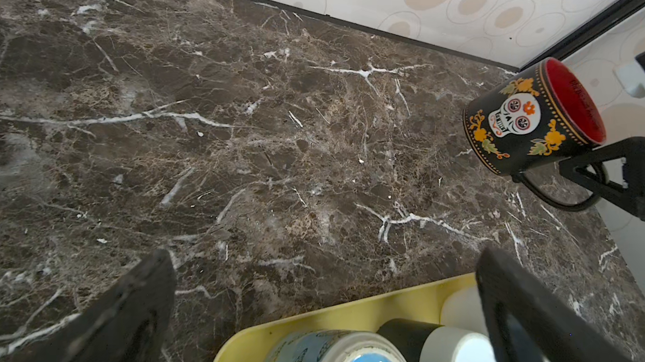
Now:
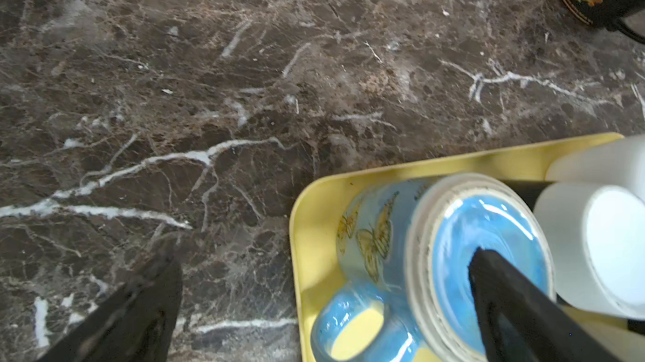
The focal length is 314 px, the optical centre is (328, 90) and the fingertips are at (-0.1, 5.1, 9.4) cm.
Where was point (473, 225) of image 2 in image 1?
out of view
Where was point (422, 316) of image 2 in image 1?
out of view
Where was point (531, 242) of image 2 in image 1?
out of view
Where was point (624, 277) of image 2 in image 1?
out of view
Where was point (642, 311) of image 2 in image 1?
out of view
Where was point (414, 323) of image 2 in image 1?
out of view
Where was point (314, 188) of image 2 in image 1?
[234, 341]
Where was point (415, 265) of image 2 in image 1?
out of view
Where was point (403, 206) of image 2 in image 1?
out of view
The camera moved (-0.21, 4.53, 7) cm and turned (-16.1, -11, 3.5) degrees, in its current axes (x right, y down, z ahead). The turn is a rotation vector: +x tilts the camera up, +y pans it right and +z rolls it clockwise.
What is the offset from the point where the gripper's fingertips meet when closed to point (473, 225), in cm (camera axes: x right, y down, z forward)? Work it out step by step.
Match in image 1: out of view, so can't triangulate
Depth by eye ~ 15.3 cm
Right of the camera ~ 7.1 cm
Down from the camera ~ 6.1 cm
From the fingertips = (right, down, depth) - fingertips = (7.1, 6.1, 15.3) - (-0.1, 5.1, 9.4) = (7.2, 1.0, 5.9) cm
Between the fingers? no
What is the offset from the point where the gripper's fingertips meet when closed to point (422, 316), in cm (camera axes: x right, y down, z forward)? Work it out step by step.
Match in image 1: out of view, so can't triangulate
Depth by eye ~ 13.7 cm
Right of the camera ~ 4.1 cm
Down from the camera ~ 9.2 cm
From the fingertips = (right, down, depth) - fingertips = (4.1, 9.2, 13.7) - (-0.1, 5.1, 9.4) = (4.2, 4.1, 4.3) cm
Between the fingers? no
